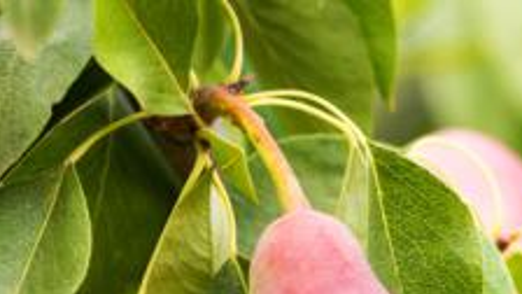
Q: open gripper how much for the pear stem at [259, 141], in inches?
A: 0.2in
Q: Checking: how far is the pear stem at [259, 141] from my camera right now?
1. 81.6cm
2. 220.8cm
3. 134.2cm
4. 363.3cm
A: 1.
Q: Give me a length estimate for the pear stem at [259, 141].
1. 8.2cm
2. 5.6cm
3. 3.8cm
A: 3.
